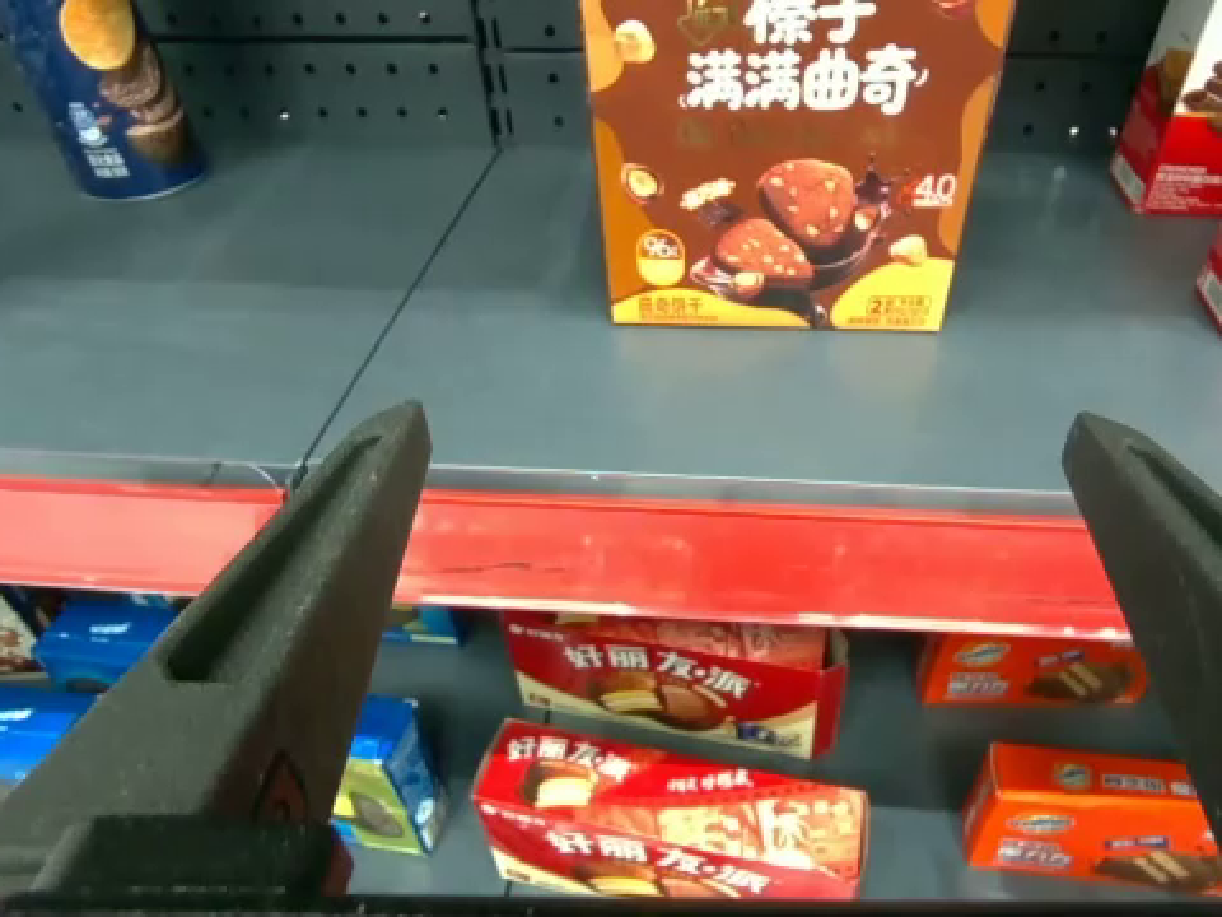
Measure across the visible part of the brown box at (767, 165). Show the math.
Real size ≈ 13.6 cm
Opposite edges: (596, 165), (976, 165)
Apparent size = 976 − 596 = 380 px
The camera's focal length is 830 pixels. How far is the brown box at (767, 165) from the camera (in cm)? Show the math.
Distance = focal length × real size ÷ apparent size = 830 × 13.6 ÷ 380 = 29.7 cm
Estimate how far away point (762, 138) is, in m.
0.293
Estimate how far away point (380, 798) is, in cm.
55.7
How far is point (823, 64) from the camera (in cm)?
27.5
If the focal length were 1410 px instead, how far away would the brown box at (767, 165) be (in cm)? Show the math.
Distance = focal length × real size ÷ apparent size = 1410 × 13.6 ÷ 380 = 50.5 cm
